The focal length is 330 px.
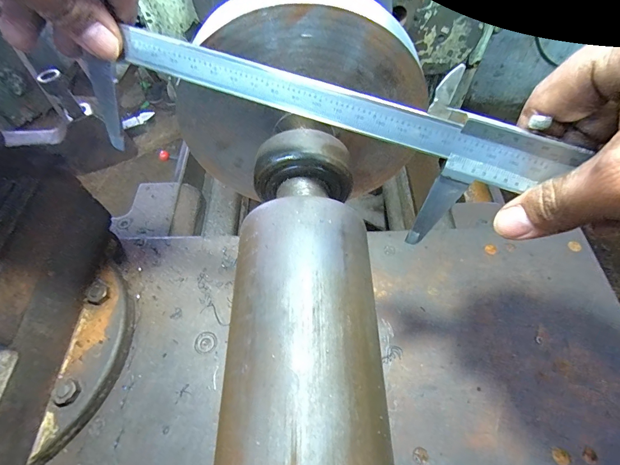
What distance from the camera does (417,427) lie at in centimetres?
25.1

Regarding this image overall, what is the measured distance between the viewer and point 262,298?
0.14m

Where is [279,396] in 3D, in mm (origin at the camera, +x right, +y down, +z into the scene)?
(-10, 56, 114)

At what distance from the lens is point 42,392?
24.5cm

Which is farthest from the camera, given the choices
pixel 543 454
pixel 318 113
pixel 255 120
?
pixel 543 454

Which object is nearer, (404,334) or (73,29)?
(73,29)

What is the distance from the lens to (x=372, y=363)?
130 millimetres

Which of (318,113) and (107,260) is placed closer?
(318,113)

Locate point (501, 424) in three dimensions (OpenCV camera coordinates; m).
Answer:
(0.144, 0.145, 0.250)

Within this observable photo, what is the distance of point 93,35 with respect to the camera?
0.14m

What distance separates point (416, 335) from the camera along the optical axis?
28.6 centimetres

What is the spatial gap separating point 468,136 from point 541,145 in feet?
0.09

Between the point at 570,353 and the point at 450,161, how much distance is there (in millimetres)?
237

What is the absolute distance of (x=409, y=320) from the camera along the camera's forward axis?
29.2cm

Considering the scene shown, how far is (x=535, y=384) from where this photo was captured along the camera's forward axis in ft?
0.86

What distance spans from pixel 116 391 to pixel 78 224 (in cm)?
14.3

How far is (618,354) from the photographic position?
10.75 inches

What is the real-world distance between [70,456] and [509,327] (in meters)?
0.36

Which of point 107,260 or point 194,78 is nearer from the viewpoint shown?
point 194,78

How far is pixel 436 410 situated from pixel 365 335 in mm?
175

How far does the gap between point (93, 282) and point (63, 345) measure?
5.6cm

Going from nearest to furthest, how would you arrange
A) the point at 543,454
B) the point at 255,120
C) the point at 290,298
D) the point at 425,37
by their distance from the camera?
the point at 290,298 < the point at 255,120 < the point at 543,454 < the point at 425,37

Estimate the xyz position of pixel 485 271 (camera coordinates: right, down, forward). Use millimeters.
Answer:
(165, 37, 314)
